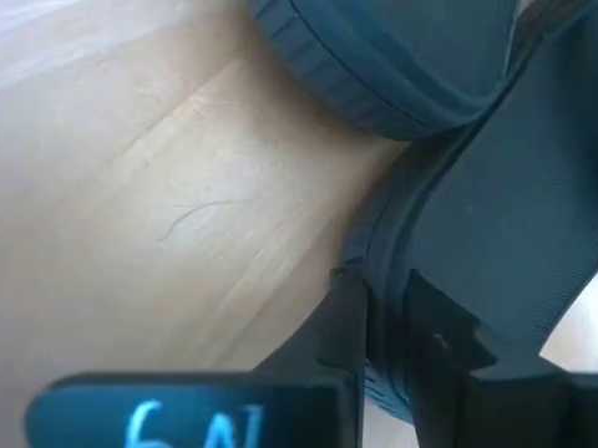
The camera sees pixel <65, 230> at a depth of 2.9 in.
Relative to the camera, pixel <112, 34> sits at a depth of 3.1 in.
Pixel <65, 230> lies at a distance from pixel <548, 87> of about 6.0 in.
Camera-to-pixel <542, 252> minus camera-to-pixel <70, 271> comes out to 2.5 in.
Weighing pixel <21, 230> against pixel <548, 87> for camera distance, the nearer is pixel <21, 230>.
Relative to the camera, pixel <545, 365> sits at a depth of 2.2 in.
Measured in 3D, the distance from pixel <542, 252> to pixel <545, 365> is 3.9 in.
